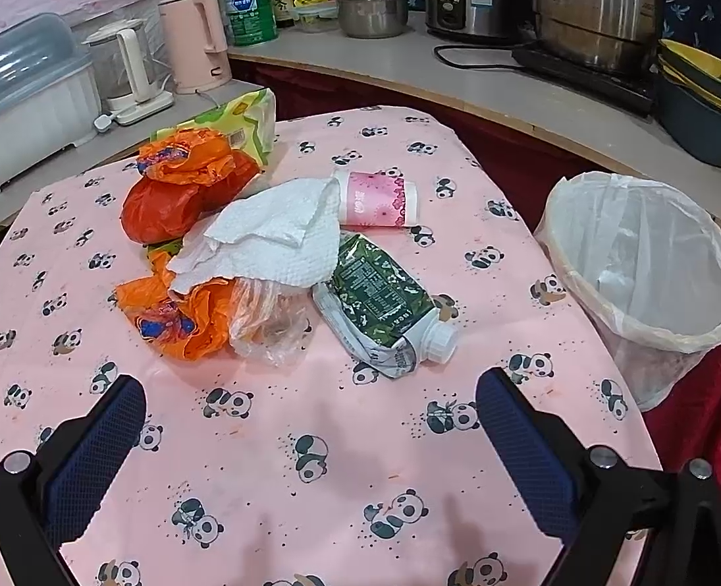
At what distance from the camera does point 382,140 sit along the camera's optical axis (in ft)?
1.673

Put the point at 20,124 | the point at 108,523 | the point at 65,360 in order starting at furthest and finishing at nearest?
the point at 20,124, the point at 65,360, the point at 108,523

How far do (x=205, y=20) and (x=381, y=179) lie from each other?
664mm

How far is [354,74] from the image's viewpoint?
25.35 inches

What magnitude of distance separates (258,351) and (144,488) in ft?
0.423

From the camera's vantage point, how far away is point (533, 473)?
0.080 m

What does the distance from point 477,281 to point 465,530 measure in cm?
20.0

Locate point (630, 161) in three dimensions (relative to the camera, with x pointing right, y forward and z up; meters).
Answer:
(0.357, 0.420, 0.157)

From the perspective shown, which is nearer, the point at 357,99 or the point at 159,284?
the point at 159,284

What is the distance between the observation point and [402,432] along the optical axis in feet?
0.833

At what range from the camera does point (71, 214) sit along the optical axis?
1.504 feet

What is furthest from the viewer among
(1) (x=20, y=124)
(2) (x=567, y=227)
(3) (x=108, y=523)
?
(1) (x=20, y=124)

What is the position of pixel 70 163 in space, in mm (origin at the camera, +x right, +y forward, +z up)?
(-569, 619, 249)

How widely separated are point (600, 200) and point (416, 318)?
0.323 meters

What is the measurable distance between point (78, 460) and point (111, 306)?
12.78 inches

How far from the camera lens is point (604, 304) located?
0.959 ft

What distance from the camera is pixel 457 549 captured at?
19.8 cm

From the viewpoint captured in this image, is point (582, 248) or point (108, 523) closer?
point (108, 523)

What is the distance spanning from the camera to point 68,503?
0.195ft

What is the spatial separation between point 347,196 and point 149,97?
0.662 metres

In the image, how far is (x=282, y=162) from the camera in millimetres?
491

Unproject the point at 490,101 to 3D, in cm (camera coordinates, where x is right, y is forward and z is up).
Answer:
(20.1, 53.4, 27.7)

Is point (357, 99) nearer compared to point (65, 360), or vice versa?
point (65, 360)
